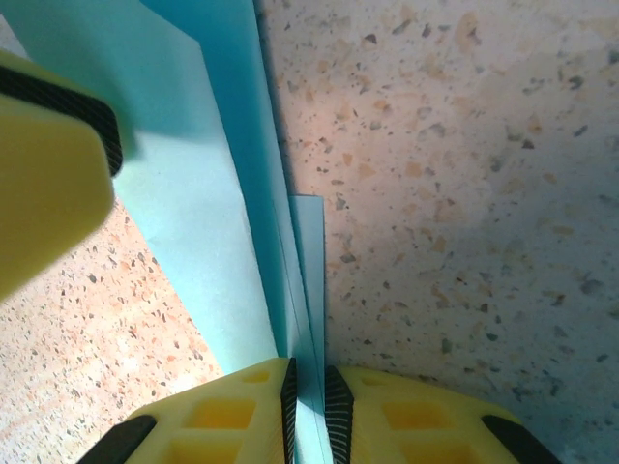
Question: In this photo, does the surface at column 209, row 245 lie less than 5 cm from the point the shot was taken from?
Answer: nope

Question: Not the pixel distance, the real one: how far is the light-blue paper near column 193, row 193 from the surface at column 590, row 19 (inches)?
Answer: Somewhere around 3.1 in.

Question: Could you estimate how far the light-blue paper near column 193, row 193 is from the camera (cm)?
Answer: Depth: 9.0 cm.

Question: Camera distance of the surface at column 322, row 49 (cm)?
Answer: I'd say 7.3 cm.

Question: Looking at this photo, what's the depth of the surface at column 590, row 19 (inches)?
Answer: Looks like 2.1 in.

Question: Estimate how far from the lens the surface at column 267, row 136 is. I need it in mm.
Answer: The depth is 81 mm.

